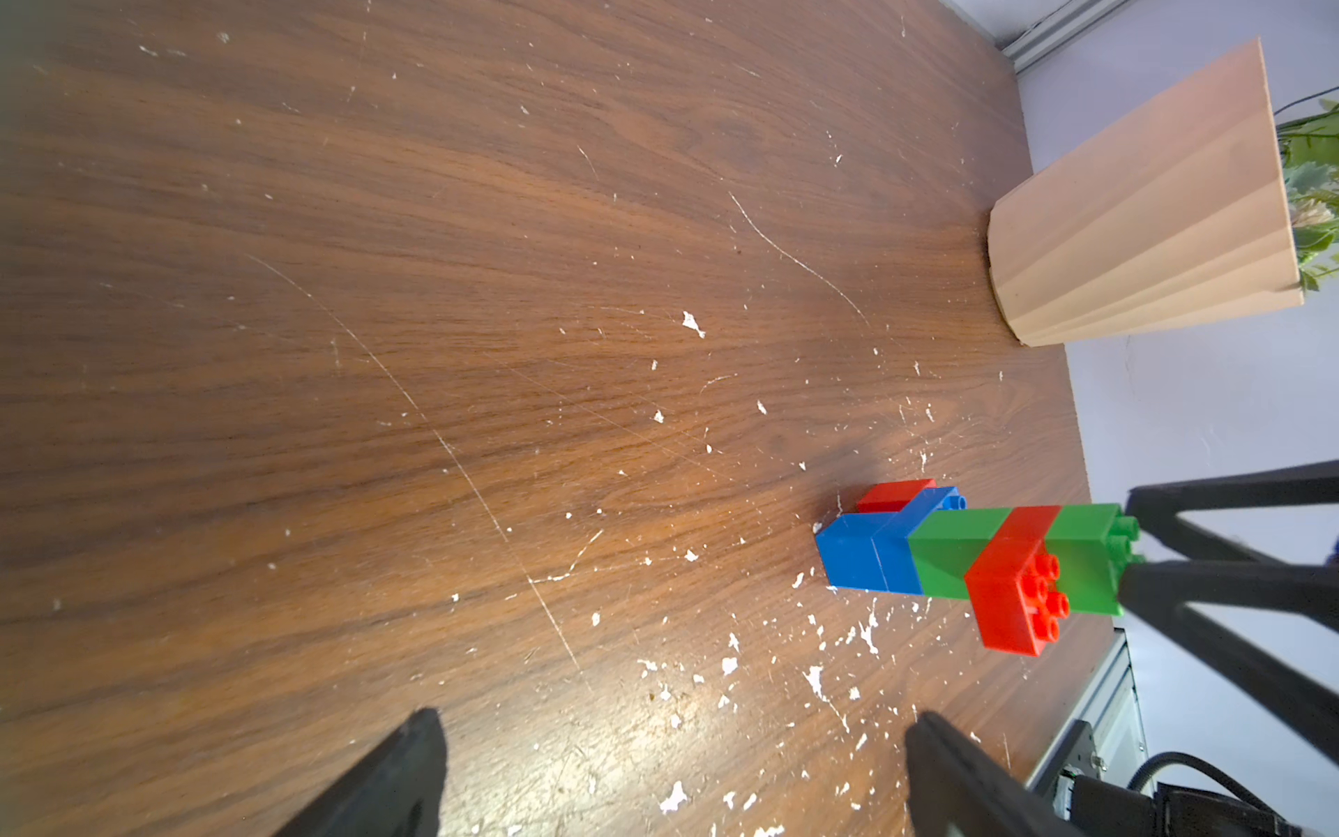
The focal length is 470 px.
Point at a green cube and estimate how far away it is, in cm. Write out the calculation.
Pixel: (950, 538)
Edge pixels: (925, 594), (967, 509)
Span in pixels = sqrt((967 - 925)^2 + (594 - 509)^2) = 95 px
Real span ≈ 4.6 cm
Distance from the camera = focal length * real span / span in pixels = 470 * 4.6 / 95 = 22.8 cm
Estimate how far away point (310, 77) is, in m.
0.163
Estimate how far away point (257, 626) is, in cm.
14.0
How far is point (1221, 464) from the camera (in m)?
0.527
